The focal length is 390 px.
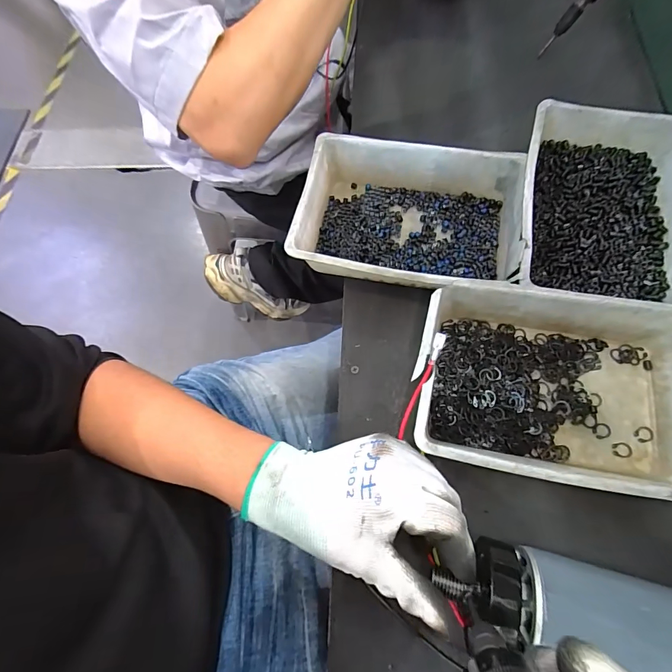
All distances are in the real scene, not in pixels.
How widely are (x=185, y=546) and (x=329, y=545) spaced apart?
0.155 m

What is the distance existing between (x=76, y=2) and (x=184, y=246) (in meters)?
1.075

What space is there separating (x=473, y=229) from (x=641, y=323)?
0.543 feet

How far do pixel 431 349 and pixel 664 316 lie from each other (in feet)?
0.593

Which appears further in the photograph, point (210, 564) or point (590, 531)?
point (210, 564)

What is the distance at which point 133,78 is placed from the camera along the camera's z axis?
343mm

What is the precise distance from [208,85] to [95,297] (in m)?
1.164

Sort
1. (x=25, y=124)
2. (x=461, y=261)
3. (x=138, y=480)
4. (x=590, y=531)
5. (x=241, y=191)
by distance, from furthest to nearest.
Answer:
1. (x=25, y=124)
2. (x=241, y=191)
3. (x=461, y=261)
4. (x=138, y=480)
5. (x=590, y=531)

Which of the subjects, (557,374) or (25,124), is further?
(25,124)

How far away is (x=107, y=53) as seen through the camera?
33.1 cm

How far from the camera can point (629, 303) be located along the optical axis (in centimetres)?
29.7

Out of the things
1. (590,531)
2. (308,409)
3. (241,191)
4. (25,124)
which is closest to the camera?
(590,531)

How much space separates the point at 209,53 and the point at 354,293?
0.239 m

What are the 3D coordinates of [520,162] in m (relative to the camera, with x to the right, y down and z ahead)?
(0.173, -0.163, 0.364)

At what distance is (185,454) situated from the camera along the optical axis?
1.004 ft

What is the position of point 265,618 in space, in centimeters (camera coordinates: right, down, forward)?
(-7.0, 28.3, 38.9)

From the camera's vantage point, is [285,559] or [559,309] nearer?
[559,309]

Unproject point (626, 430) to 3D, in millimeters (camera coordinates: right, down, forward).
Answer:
(236, 77, 315)

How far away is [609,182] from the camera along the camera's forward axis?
38.5cm

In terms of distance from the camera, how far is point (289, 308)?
3.199ft

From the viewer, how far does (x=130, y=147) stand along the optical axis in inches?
58.89

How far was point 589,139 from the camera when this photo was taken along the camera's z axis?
390 mm

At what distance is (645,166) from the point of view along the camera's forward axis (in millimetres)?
386
